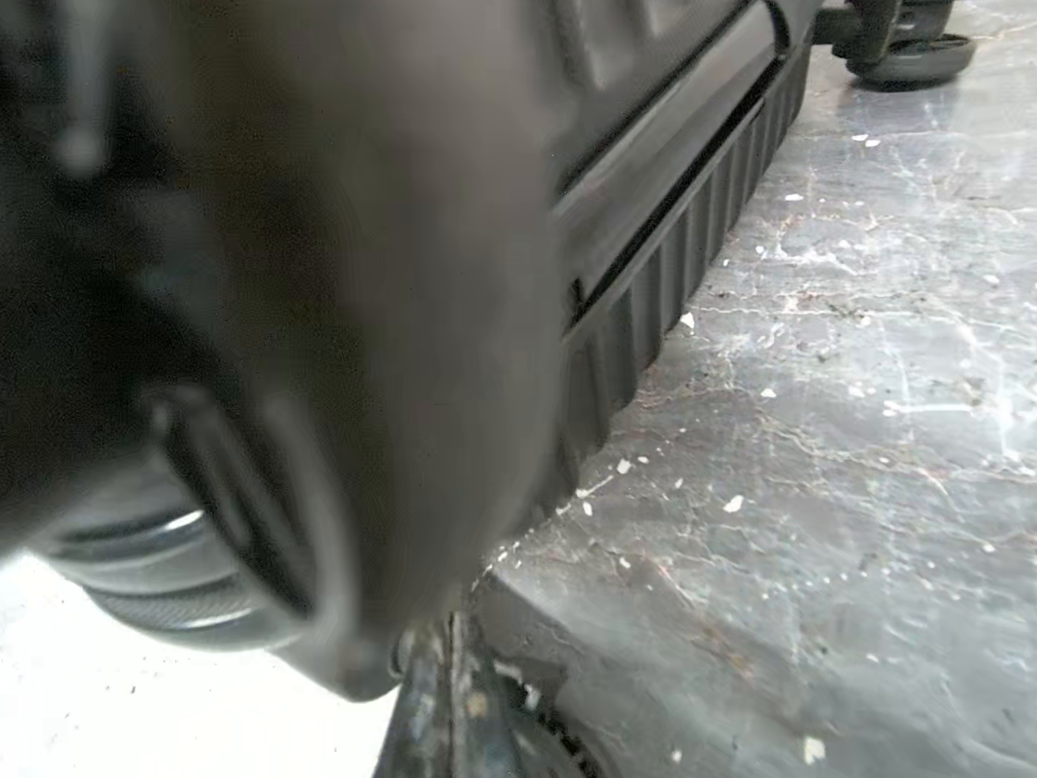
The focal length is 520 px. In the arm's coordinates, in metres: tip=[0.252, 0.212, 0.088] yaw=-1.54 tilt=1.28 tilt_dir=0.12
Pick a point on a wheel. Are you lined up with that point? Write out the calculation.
Wheel: at (923, 60)
Where the gripper would land, going straight down: (544, 737)
Error right in the picture ≈ 0.224 m
Error up in the picture ≈ 0.247 m
Picture right, in the arm's axes = (cos(yaw), sin(yaw)) = (cos(-1.54), sin(-1.54)) = (0.031, -1.000)
Picture up, in the arm's axes = (-sin(yaw), cos(yaw)) = (1.000, 0.031)
Move = error right × picture right + error up × picture up = 0.224 × (0.031, -1.000) + 0.247 × (1.000, 0.031) = (0.254, -0.216) m
New position = tip + move = (0.252, 0.212) + (0.254, -0.216) = (0.506, -0.004) m
Distance to move = √(0.254² + (-0.216)²) = 0.333 m
Lined up (within 0.02 m)? 0.333 ≥ 0.02, so no
